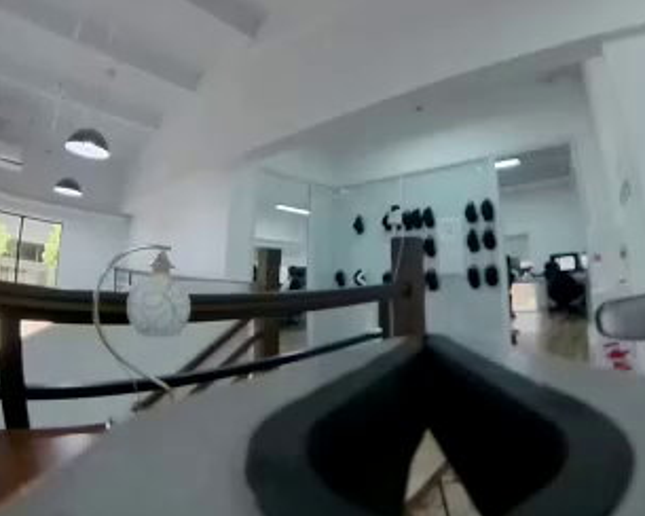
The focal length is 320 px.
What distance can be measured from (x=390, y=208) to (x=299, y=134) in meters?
2.160

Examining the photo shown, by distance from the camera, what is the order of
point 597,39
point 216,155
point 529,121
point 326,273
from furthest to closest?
point 326,273, point 216,155, point 529,121, point 597,39

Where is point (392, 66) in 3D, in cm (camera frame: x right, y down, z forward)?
(44.8, -135.7, 196.2)

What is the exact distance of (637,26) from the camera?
793 millimetres

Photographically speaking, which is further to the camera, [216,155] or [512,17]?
[216,155]

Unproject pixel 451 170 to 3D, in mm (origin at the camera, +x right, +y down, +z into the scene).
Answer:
(1684, -1135, 3854)

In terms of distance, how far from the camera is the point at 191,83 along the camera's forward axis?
438.0 cm

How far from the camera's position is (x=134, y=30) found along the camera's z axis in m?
3.345

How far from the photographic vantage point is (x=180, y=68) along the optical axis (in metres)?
4.215

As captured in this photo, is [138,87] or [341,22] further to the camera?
[138,87]

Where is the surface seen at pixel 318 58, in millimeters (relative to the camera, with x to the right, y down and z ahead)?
(-118, -1798, 2582)

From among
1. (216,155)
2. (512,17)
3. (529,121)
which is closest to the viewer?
(512,17)

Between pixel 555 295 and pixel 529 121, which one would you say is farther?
pixel 555 295

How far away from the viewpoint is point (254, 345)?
116.78 inches

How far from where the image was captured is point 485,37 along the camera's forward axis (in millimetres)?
1431

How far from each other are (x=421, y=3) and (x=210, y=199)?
3503 millimetres

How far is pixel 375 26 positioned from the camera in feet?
6.902

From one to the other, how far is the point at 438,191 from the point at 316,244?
6.893 ft

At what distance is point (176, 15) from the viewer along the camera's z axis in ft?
10.372

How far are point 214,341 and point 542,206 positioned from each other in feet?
14.750

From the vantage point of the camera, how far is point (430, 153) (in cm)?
385.0

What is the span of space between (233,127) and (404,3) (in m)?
2.362

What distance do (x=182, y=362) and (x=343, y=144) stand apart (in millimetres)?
3582
